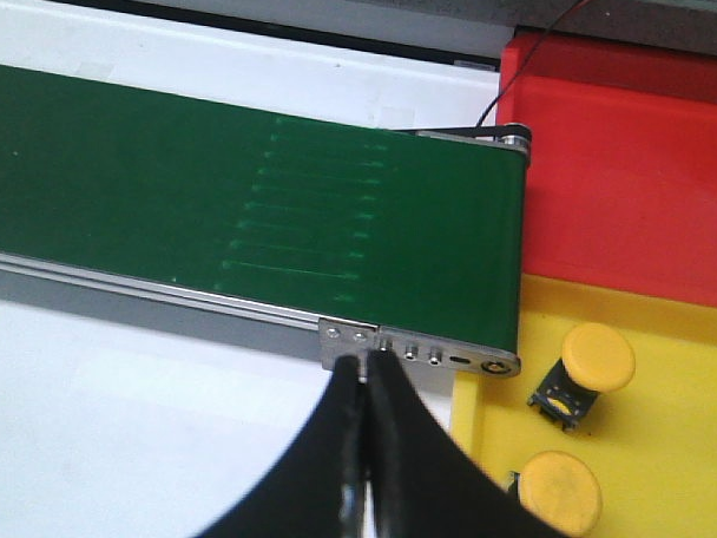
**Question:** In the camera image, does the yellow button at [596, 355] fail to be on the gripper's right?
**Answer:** no

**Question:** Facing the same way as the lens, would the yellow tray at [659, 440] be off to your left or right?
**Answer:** right

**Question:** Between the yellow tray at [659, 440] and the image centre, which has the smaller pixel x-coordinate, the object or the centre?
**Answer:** the centre

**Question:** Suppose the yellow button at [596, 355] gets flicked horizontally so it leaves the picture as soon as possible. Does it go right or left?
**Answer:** right

